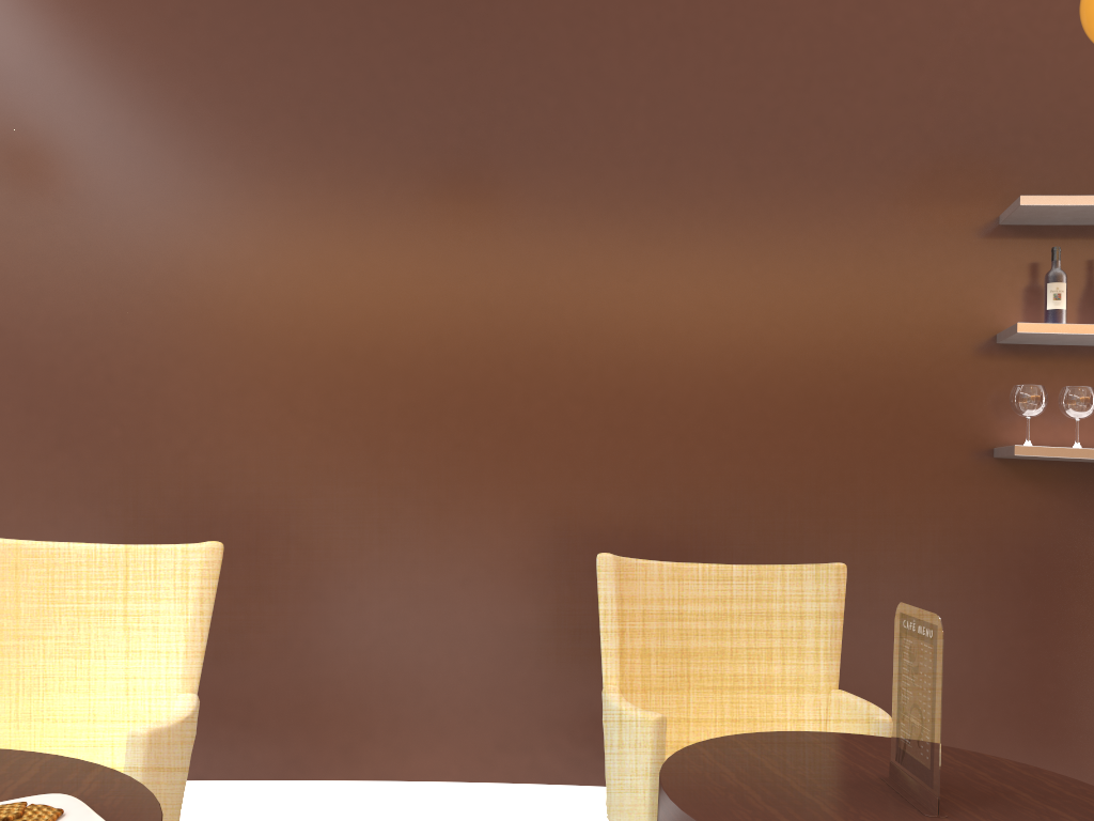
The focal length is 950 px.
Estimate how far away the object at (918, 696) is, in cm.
171.3
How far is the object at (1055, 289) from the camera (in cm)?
335.5
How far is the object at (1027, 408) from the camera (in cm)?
334.8
